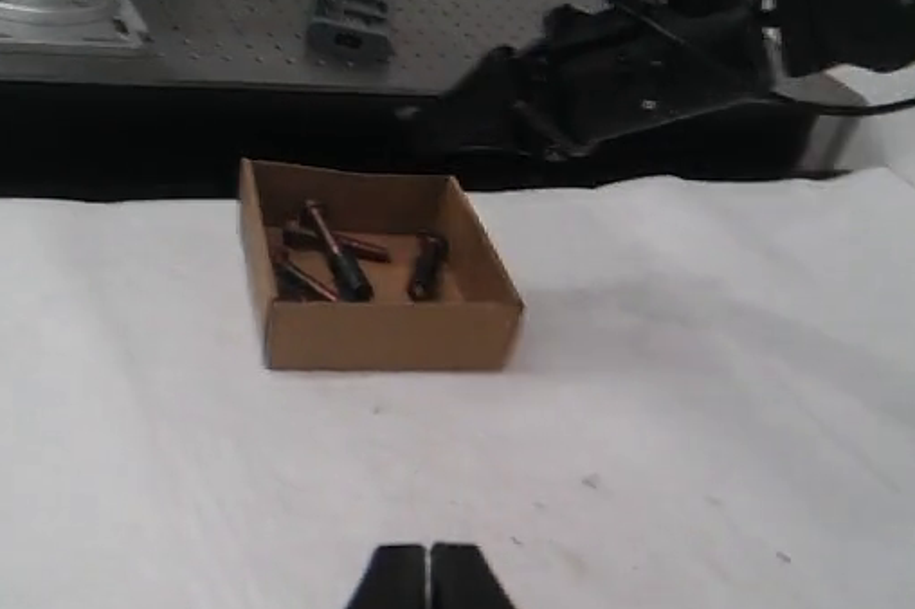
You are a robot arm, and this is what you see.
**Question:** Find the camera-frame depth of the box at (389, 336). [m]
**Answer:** 0.504 metres.

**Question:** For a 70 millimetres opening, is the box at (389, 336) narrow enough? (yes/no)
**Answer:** no

